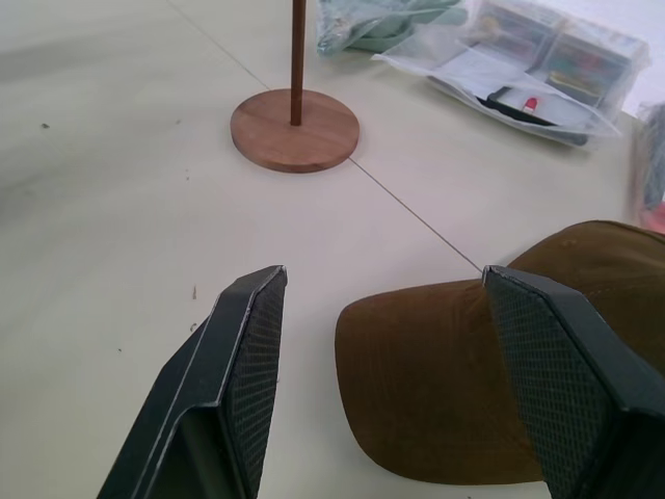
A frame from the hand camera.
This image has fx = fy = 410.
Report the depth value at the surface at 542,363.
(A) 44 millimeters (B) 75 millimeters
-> (B) 75 millimeters
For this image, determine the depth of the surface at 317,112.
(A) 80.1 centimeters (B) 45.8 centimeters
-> (B) 45.8 centimeters
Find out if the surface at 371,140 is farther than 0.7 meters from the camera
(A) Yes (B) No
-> (B) No
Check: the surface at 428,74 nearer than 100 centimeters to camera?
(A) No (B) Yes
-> (B) Yes
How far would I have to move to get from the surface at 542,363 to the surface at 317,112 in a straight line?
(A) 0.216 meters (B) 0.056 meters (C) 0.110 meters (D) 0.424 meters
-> (D) 0.424 meters
